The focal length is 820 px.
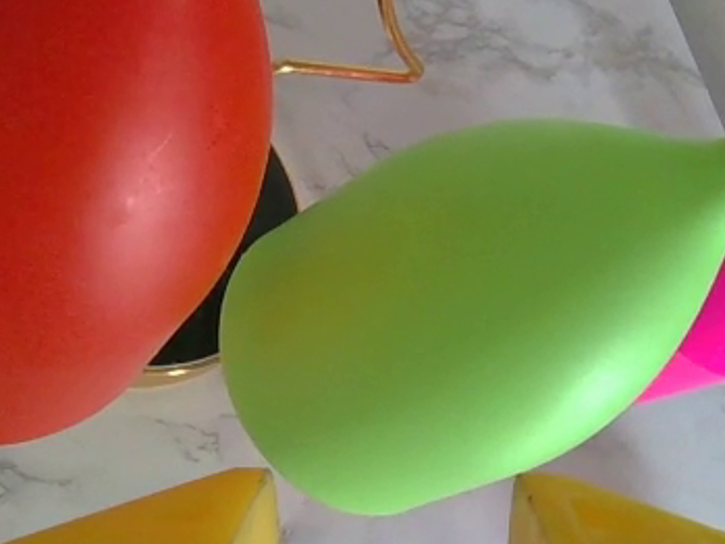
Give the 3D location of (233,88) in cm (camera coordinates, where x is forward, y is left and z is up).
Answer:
(11.1, 1.7, 2.5)

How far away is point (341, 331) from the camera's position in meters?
0.163

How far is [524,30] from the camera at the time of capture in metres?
0.596

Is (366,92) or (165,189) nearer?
(165,189)

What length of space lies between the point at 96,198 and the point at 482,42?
1.610 ft

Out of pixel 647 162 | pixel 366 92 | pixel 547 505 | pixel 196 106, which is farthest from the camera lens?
pixel 366 92

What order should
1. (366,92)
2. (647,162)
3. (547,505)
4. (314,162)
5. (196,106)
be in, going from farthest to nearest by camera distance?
1. (366,92)
2. (314,162)
3. (647,162)
4. (196,106)
5. (547,505)

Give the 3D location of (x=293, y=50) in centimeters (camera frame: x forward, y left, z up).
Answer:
(45.7, 3.8, 12.4)

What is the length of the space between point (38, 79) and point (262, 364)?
3.66 inches

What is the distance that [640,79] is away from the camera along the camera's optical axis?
66.7 centimetres

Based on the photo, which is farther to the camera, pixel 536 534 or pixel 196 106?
pixel 196 106

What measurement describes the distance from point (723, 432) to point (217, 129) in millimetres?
517

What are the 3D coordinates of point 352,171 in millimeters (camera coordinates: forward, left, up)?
(445, 5, 55)

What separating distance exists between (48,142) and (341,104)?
36.7 cm

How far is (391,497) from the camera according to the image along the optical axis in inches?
6.98

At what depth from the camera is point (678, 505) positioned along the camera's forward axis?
1.592 ft

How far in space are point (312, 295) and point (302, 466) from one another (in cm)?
4.0

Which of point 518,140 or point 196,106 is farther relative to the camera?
point 518,140

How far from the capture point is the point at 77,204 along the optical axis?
4.29 inches

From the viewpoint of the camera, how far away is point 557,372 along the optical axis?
0.474ft

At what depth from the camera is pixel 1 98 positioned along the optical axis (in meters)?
0.101

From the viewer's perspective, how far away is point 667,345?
0.147m
